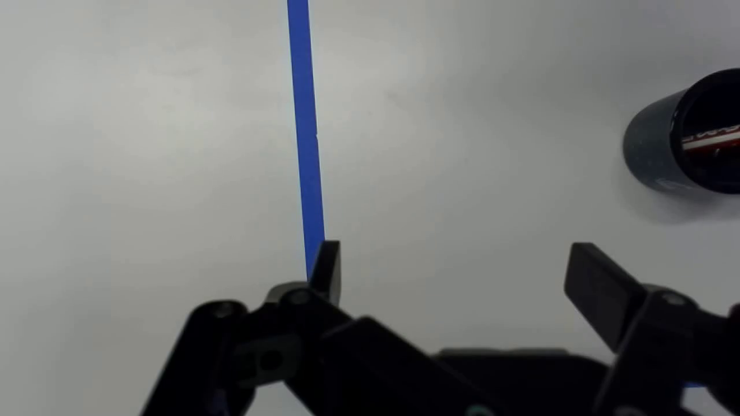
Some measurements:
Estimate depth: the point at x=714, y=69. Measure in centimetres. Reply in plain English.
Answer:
The depth of the point at x=714, y=69 is 43.2 centimetres.
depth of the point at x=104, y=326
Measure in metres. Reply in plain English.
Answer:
Relative to the camera, the point at x=104, y=326 sits at a depth of 0.497 metres.
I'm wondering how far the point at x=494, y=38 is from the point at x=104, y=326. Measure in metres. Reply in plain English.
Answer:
distance from the point at x=104, y=326 to the point at x=494, y=38 is roughly 0.548 metres
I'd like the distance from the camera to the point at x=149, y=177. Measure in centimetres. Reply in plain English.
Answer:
The camera is separated from the point at x=149, y=177 by 48.8 centimetres.
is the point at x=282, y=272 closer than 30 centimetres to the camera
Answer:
no
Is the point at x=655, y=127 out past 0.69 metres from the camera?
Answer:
no
